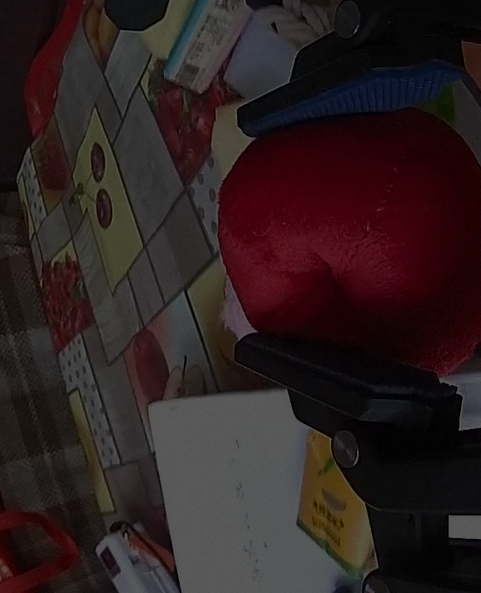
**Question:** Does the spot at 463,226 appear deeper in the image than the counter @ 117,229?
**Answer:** no

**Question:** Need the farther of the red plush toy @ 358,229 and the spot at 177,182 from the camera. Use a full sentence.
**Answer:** Depth comparison of the red plush toy @ 358,229 and the spot at 177,182: the farther is the spot at 177,182.

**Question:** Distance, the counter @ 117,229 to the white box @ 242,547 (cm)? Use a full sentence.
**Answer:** In the real scene, the counter @ 117,229 and the white box @ 242,547 are separated by 29.4 centimetres, point to point.

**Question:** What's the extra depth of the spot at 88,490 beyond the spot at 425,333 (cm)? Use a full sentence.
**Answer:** The extra depth of the spot at 88,490 over the spot at 425,333 is 63.5 centimetres.

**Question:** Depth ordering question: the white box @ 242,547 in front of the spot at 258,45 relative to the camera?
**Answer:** no

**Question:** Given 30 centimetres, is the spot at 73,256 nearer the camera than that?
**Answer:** no

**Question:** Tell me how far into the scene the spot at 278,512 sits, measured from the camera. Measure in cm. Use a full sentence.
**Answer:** The spot at 278,512 lies at roughly 30.2 centimetres from the camera.

